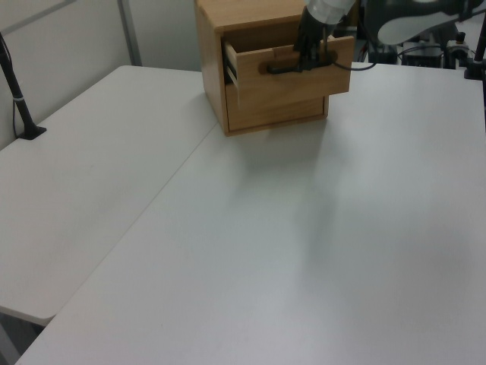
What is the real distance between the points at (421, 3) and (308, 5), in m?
0.221
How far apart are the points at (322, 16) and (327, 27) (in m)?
0.042
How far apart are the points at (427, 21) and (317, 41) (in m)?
0.243
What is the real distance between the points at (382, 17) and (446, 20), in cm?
11.0
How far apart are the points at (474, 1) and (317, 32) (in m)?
0.295
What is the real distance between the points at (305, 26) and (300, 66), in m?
0.097
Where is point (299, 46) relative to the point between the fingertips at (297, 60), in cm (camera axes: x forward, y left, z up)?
-0.5, -0.5, 3.3
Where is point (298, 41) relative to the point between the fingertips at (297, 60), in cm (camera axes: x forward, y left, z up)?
-2.1, -0.1, 3.9
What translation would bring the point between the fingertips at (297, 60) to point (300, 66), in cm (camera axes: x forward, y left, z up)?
-6.8, 0.1, -3.1
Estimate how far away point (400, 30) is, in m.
0.797
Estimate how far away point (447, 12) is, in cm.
77.7
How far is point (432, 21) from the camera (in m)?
0.792
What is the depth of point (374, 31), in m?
0.816
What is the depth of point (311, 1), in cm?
89.5
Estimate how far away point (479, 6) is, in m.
0.772
